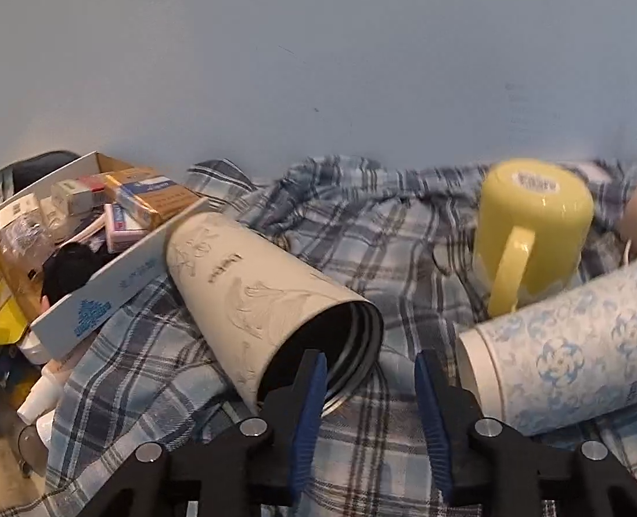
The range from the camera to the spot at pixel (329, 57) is 0.35 meters.
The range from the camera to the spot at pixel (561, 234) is 0.18 meters.
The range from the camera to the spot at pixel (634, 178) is 0.32 meters.
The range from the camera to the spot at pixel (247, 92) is 0.37 meters.
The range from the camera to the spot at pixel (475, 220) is 0.32 meters.
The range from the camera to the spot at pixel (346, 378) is 0.21 meters.
